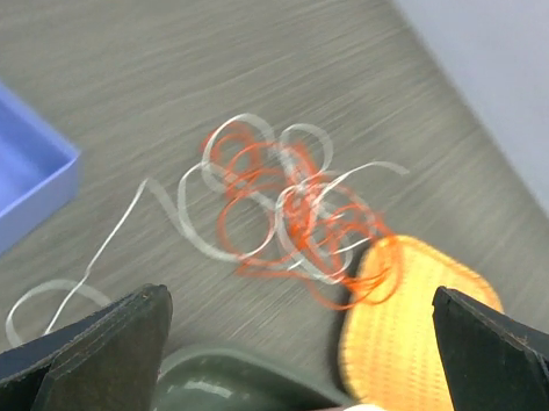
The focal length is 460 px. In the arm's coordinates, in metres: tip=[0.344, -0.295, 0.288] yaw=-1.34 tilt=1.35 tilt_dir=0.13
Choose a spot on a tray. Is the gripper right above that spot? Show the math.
Tray: pixel (223, 397)
Where the gripper would land: (161, 389)
Error right in the image ≈ 0.051 m
Error up in the image ≈ -0.004 m
Image right, in the arm's axes = (cos(yaw), sin(yaw)) = (cos(-1.34), sin(-1.34)) = (0.229, -0.973)
Image up, in the arm's axes = (-sin(yaw), cos(yaw)) = (0.973, 0.229)
Move = error right × image right + error up × image up = 0.051 × (0.229, -0.973) + (-0.004) × (0.973, 0.229) = (0.008, -0.051) m
Goal = tip + move = (0.344, -0.295) + (0.008, -0.051) = (0.352, -0.346) m
Length of the move = √(0.008² + (-0.051)²) = 0.052 m
Lined up (within 0.02 m)? 0.052 ≥ 0.02, so no
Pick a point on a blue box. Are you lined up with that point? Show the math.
Blue box: pixel (12, 177)
Where the gripper would land: (161, 389)
Error right in the image ≈ -0.140 m
Error up in the image ≈ 0.153 m
Image right, in the arm's axes = (cos(yaw), sin(yaw)) = (cos(-1.34), sin(-1.34)) = (0.229, -0.973)
Image up, in the arm's axes = (-sin(yaw), cos(yaw)) = (0.973, 0.229)
Move = error right × image right + error up × image up = -0.140 × (0.229, -0.973) + 0.153 × (0.973, 0.229) = (0.117, 0.171) m
Goal = tip + move = (0.344, -0.295) + (0.117, 0.171) = (0.461, -0.124) m
Length of the move = √(0.117² + 0.171²) = 0.207 m
Lined up (within 0.02 m)? 0.207 ≥ 0.02, so no
